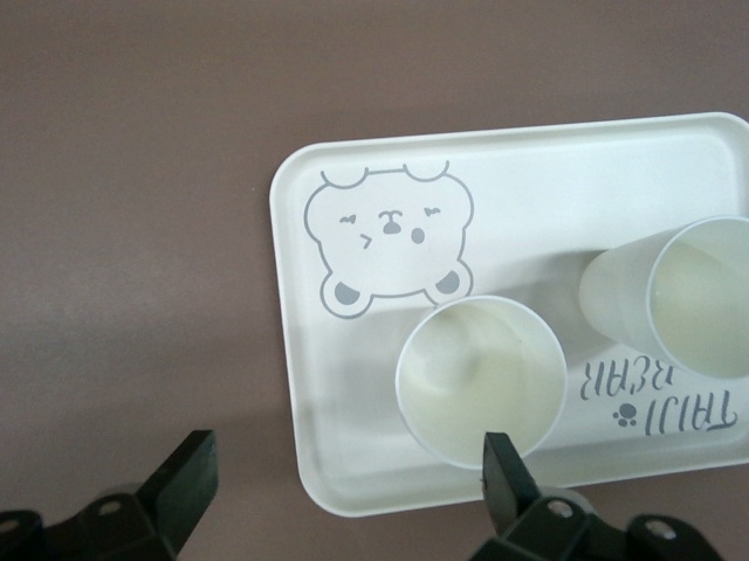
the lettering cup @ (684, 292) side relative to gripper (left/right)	Right
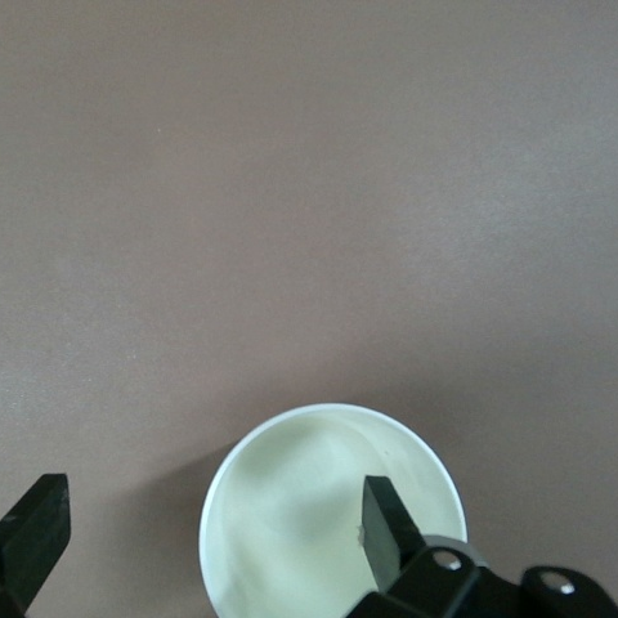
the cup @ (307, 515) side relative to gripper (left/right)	Right
